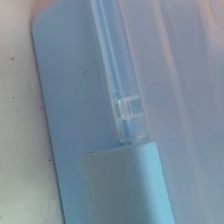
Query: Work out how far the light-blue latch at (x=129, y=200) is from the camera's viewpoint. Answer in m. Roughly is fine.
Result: 0.16
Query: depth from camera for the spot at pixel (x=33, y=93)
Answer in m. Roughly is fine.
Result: 0.21
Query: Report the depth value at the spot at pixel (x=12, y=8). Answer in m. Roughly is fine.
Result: 0.21
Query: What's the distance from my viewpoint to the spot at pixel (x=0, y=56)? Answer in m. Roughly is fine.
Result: 0.19
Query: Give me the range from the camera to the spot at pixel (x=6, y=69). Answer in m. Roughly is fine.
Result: 0.20
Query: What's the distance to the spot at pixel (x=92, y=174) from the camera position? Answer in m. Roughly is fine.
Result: 0.17
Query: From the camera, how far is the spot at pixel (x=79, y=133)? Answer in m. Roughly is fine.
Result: 0.19
